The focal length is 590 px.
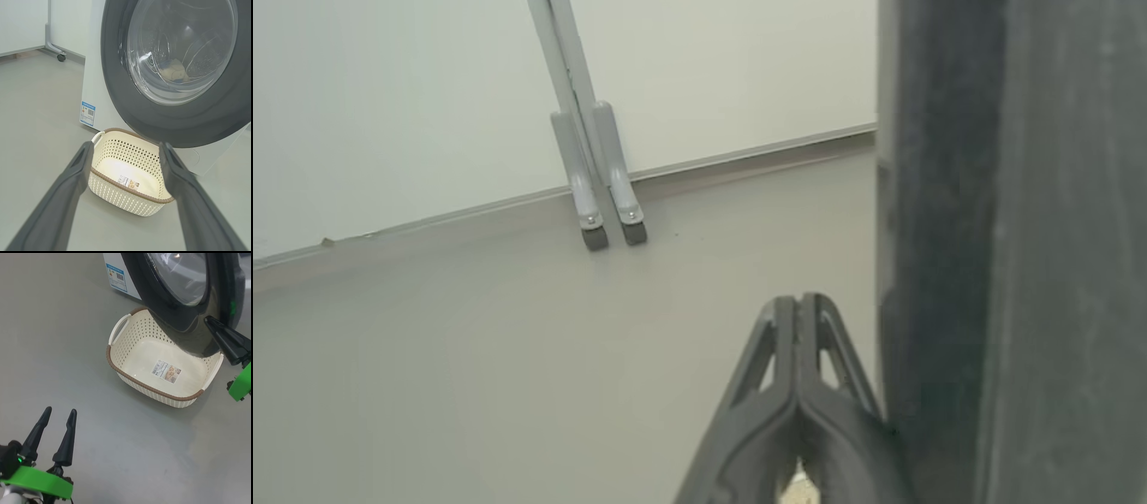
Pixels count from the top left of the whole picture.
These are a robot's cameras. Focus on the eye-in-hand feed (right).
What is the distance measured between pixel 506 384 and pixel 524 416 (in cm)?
7.3

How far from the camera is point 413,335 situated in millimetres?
1000

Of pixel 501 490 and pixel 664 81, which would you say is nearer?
pixel 501 490

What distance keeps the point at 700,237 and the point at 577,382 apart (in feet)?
1.369

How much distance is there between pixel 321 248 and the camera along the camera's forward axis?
129.7 cm

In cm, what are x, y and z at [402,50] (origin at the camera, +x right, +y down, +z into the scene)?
(-53.7, -36.9, 117.6)

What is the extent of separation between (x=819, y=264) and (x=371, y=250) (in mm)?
877

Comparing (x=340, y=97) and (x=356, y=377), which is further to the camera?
(x=340, y=97)

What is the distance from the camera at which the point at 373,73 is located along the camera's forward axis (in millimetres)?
1187

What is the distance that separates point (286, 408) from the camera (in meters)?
0.883

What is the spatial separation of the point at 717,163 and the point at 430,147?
0.595 metres

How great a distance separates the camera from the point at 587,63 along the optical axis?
4.036ft

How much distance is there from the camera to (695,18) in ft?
4.018

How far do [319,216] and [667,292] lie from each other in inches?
29.85

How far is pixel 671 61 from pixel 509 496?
0.876 metres

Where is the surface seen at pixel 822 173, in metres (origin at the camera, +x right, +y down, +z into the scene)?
(0.291, -0.186, 1.390)

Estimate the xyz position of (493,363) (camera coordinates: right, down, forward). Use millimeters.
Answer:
(-288, 159, 917)

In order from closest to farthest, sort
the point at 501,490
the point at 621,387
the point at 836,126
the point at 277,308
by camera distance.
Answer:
the point at 501,490
the point at 621,387
the point at 277,308
the point at 836,126

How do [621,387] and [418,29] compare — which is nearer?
[621,387]

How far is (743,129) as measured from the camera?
1367 mm

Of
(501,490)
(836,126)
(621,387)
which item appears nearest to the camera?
(501,490)

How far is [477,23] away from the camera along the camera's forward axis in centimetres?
116.9

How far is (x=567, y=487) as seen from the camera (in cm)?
71.2
